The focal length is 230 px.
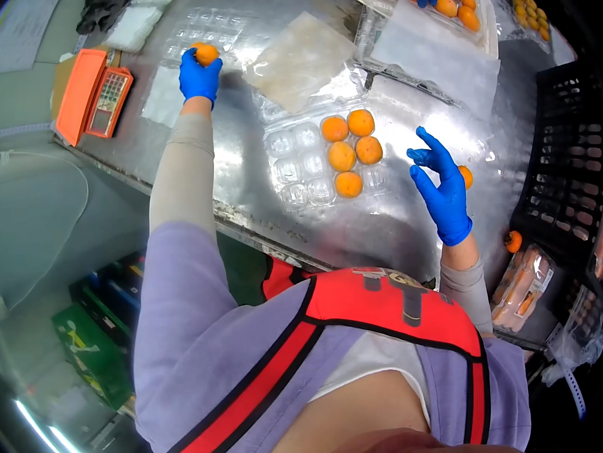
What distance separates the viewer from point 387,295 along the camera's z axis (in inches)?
9.65

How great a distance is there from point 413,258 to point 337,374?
0.367 meters

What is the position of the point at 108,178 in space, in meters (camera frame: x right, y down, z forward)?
(-0.928, -0.233, 0.820)

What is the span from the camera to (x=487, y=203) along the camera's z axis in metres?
0.399

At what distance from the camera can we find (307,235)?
0.488 meters

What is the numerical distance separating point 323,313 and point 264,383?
9.3cm

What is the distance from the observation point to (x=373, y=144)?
1.285ft

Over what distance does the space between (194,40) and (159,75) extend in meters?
0.139

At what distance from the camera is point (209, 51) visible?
1.089ft

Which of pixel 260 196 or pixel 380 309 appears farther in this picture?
pixel 260 196

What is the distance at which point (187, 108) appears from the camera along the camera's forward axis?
316mm

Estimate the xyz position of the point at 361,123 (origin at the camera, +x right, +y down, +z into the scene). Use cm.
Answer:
(10.9, -18.1, 37.6)

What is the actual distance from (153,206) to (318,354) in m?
0.266

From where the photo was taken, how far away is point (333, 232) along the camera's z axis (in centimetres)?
48.0

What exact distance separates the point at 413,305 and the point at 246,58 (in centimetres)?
53.1

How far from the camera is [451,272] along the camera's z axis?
30.1 cm

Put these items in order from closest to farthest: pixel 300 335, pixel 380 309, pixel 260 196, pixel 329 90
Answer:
pixel 300 335, pixel 380 309, pixel 329 90, pixel 260 196

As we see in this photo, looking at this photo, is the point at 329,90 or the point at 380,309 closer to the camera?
the point at 380,309

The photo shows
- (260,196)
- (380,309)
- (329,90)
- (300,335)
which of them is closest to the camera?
(300,335)

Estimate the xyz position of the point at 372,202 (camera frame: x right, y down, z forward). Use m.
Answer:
(0.144, -0.047, 0.455)

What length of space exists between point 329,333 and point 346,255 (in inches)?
11.67

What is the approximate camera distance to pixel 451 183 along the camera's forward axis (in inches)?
10.57
